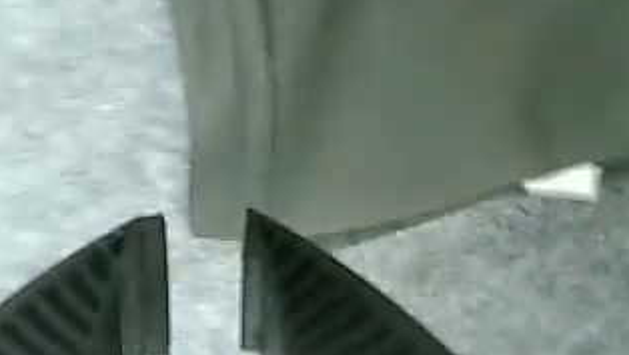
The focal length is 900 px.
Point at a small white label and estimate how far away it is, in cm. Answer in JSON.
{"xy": [559, 185], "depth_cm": 19.7}
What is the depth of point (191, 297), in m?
0.208
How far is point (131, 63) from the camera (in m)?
0.190
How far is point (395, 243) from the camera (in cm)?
20.3
